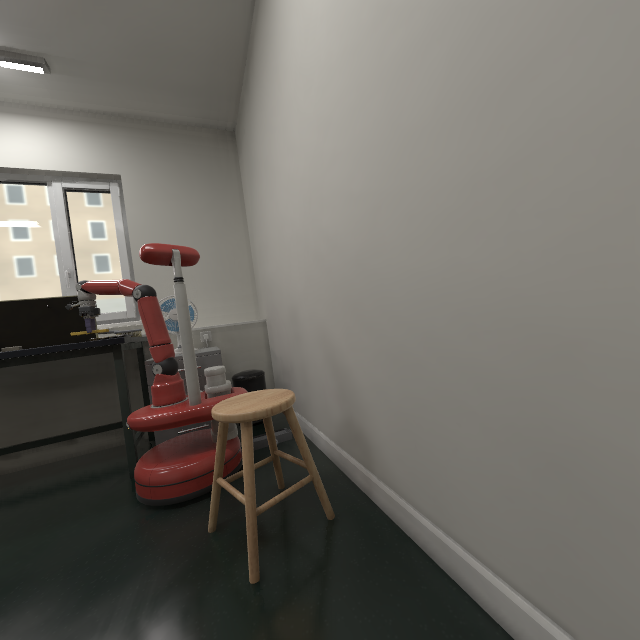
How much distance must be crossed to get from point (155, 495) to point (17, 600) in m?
0.413

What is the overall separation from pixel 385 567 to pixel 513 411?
23.41 inches

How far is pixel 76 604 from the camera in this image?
78.9 cm

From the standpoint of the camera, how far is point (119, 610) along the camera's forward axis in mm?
754

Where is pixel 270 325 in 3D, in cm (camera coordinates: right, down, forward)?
(-41.1, 4.6, 232.9)

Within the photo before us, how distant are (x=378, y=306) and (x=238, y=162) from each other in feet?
8.257

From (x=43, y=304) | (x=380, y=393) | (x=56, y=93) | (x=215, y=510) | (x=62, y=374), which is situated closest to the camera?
(x=380, y=393)

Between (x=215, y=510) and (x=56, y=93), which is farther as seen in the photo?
(x=56, y=93)

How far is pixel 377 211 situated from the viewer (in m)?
0.834

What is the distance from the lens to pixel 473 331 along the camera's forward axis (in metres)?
0.588

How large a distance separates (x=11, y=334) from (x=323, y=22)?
2.212 meters

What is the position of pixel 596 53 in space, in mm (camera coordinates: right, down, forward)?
(364, -351, 369)

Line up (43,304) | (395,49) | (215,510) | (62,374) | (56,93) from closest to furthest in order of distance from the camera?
(395,49)
(215,510)
(43,304)
(62,374)
(56,93)

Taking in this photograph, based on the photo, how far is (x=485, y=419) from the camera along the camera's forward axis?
58.8 centimetres

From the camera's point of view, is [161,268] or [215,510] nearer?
[215,510]

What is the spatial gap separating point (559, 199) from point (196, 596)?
1216mm

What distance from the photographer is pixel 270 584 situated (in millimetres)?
770

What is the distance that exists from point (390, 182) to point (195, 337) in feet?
6.423

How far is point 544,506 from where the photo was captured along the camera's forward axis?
0.501 metres

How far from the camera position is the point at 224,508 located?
3.708ft

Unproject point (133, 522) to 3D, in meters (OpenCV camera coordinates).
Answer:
(-0.744, 0.808, 1.119)

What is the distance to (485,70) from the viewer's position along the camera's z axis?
19.71 inches

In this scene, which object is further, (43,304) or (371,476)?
(43,304)
